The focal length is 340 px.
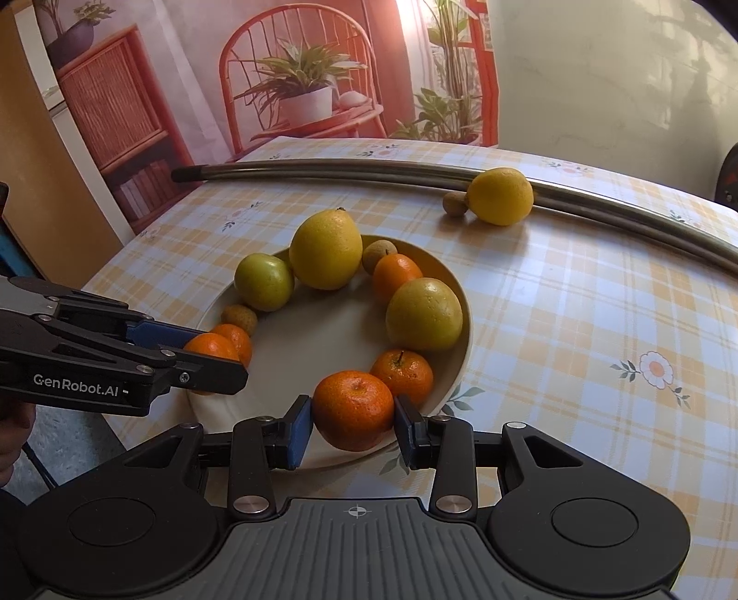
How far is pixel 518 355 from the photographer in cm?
20.7

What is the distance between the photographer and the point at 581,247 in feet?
0.849

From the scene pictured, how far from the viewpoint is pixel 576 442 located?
0.158m

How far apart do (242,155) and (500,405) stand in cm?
81.7

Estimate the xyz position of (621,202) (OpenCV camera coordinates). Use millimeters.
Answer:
(265, -118, 247)

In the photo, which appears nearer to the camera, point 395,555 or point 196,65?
point 395,555

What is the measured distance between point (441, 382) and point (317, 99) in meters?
0.828

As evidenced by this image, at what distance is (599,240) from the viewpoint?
25.9cm

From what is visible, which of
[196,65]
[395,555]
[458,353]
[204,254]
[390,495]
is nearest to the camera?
[395,555]

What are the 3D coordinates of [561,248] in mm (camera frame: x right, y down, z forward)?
(186, -67, 263)

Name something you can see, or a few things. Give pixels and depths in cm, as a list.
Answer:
- cream plate (295, 336): 25.4 cm
- lemon (501, 196): 26.8 cm

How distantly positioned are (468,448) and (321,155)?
0.537 meters

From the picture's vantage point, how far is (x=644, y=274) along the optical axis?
220mm

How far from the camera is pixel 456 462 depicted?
0.239 ft

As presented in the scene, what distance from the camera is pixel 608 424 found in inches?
6.21

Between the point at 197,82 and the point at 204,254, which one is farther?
the point at 197,82

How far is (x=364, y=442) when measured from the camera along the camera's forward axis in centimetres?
13.0

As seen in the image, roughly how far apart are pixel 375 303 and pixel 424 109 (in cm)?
93.0
